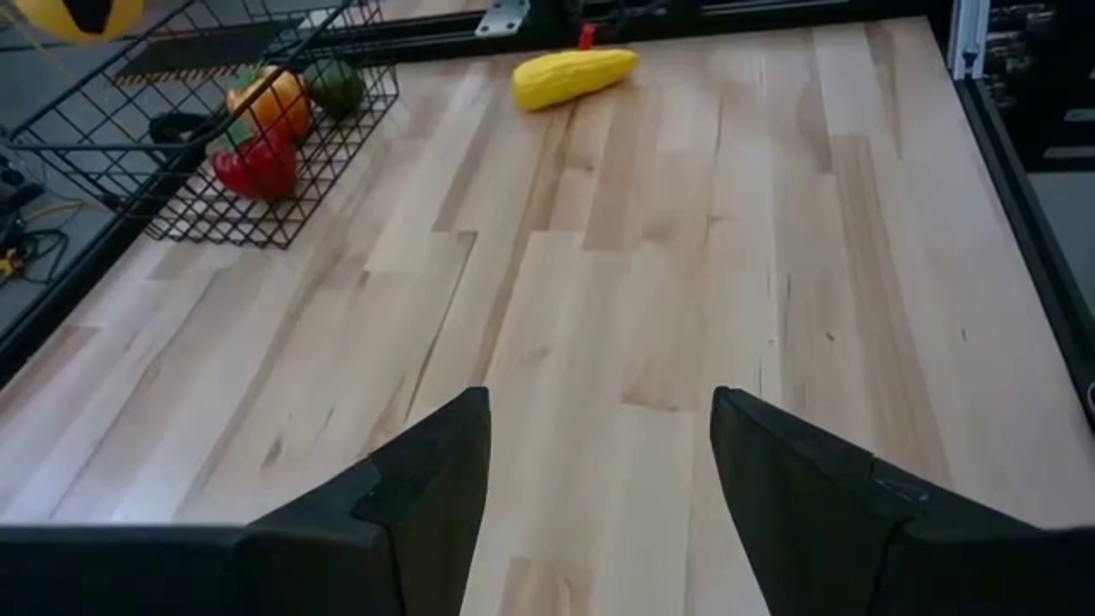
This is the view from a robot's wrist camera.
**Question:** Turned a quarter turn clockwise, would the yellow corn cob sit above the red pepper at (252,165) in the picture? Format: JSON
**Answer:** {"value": "no"}

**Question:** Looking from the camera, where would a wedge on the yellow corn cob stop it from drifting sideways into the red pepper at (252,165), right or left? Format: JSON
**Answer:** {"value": "left"}

